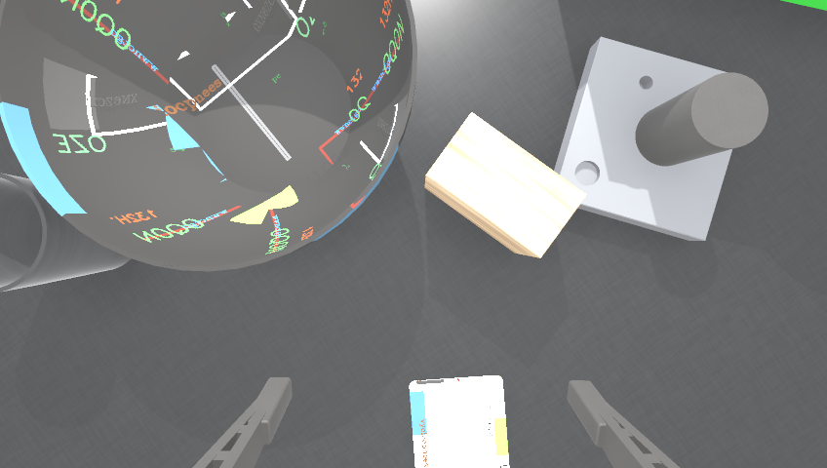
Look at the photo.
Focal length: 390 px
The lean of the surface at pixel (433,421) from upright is 90 deg.
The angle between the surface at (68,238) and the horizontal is 86 deg.
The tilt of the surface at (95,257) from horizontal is 86 deg.
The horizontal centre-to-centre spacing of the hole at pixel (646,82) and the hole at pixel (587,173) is 0.058m.
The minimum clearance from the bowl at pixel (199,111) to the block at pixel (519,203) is 0.017m.
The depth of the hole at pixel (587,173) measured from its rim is 0.003m.
